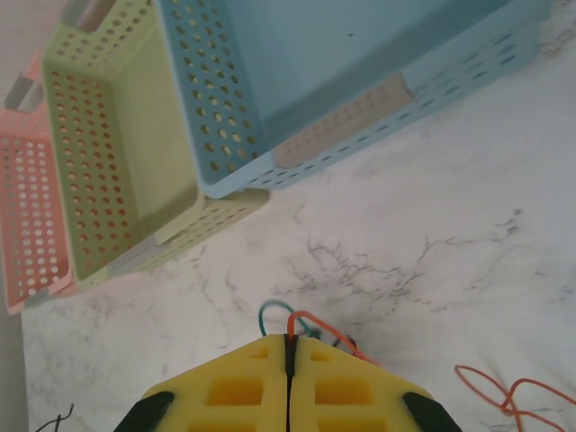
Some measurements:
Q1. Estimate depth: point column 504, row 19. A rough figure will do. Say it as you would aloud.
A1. fourteen centimetres

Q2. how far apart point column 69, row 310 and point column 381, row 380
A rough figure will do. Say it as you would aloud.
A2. sixty-two centimetres

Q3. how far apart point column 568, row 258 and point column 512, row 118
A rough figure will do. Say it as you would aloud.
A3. eight centimetres

